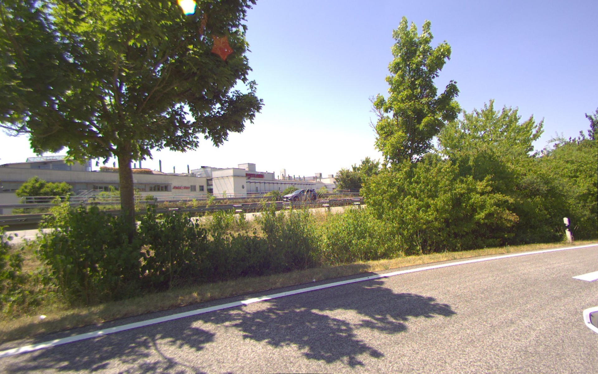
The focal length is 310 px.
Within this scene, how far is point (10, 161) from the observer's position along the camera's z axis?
60621 mm

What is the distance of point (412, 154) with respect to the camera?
43.1 ft

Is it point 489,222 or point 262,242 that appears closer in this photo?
point 262,242

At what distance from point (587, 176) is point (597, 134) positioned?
1354cm

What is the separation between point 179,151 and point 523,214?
12827 millimetres

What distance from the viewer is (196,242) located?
24.6ft

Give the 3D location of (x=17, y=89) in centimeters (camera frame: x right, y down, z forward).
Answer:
(-305, -102, 329)

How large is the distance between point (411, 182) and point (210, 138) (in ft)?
22.3

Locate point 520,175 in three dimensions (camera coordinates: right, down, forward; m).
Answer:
(9.35, -0.59, 13.06)

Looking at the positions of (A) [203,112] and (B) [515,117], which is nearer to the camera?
(A) [203,112]

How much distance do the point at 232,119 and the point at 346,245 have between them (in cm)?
457

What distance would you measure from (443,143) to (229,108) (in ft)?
55.6

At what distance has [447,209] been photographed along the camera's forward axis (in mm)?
10082

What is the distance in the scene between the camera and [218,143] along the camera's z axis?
652 centimetres

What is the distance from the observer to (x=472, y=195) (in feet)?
32.9

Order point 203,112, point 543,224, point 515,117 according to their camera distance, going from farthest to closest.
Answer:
1. point 515,117
2. point 543,224
3. point 203,112

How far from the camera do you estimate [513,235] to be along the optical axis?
1110cm

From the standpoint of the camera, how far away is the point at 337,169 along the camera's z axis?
167 feet

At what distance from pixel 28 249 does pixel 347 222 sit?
738cm

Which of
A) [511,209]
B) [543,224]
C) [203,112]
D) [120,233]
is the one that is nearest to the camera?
[120,233]

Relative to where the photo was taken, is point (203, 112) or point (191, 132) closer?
point (191, 132)

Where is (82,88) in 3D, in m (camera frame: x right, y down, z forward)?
(-3.26, -1.44, 4.57)

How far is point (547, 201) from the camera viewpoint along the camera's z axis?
12.9 metres
